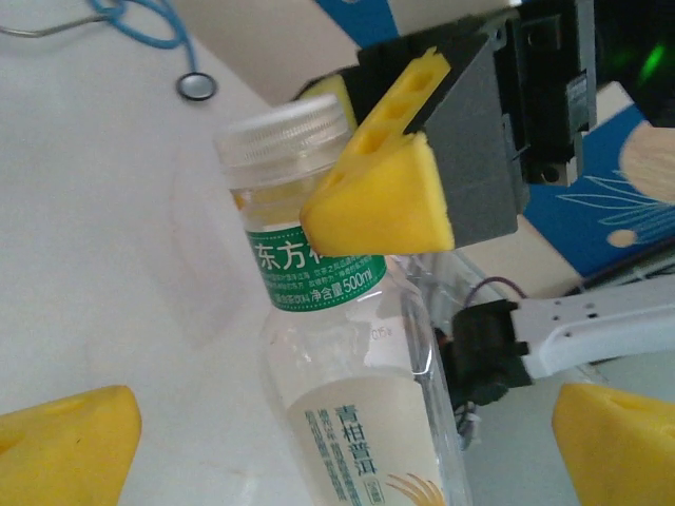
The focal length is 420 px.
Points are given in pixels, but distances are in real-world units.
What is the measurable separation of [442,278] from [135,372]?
0.473 meters

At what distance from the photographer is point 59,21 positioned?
0.422 metres

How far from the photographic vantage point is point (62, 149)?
35.6 cm

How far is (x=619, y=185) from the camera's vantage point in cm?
58.4

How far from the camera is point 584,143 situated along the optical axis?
556mm

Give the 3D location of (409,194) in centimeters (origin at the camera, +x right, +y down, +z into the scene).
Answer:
(1.8, -1.4, 10.4)

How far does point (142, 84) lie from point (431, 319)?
0.463m

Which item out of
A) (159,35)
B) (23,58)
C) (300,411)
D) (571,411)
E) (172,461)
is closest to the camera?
(571,411)

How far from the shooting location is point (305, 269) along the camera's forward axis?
0.122 m

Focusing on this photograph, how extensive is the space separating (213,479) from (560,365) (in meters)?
0.312

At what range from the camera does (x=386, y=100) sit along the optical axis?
0.117m

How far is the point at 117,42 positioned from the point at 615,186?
2.196 feet

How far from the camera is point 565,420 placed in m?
0.089

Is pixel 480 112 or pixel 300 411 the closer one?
pixel 480 112

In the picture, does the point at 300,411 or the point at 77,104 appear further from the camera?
the point at 77,104

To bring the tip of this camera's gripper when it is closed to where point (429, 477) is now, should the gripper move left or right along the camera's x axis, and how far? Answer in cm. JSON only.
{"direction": "right", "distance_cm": 3.0}

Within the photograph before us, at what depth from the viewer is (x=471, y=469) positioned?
1.676 ft

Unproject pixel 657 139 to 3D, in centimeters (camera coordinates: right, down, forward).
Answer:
(38.1, -13.5, 48.9)

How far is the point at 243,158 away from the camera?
0.380 feet

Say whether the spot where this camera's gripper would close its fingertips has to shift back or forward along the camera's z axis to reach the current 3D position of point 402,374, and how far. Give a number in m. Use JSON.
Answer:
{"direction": "forward", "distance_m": 0.026}

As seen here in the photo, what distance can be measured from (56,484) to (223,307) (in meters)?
0.318

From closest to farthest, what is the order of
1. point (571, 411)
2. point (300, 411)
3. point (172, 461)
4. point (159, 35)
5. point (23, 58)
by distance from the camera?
point (571, 411) < point (300, 411) < point (172, 461) < point (23, 58) < point (159, 35)

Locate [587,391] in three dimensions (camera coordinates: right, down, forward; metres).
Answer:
(0.051, 0.028, 0.083)

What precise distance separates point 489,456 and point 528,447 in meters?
0.060

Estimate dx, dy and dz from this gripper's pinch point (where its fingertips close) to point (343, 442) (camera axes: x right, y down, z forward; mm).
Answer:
(0, 25, 36)

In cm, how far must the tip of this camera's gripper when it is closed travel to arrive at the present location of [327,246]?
4.1

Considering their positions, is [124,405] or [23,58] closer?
[124,405]
